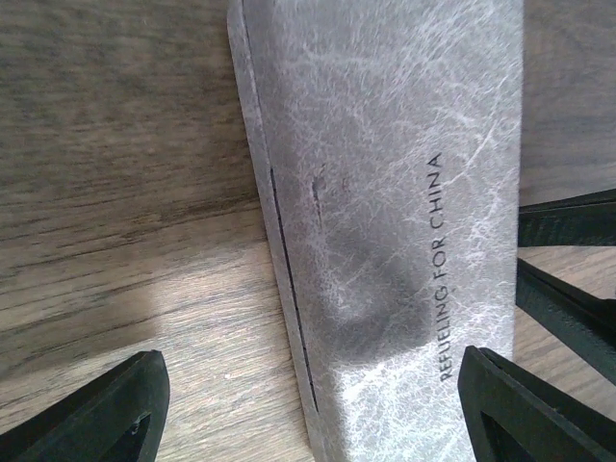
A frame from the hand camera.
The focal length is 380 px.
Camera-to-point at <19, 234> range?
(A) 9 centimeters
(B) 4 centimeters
A
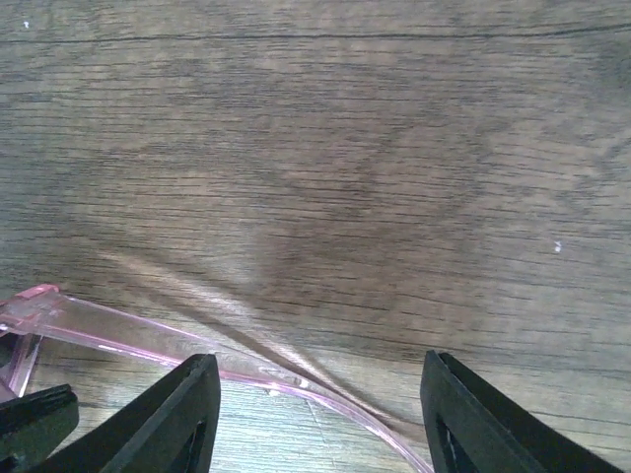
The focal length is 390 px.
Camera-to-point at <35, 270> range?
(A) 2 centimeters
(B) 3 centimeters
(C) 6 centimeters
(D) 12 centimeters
D
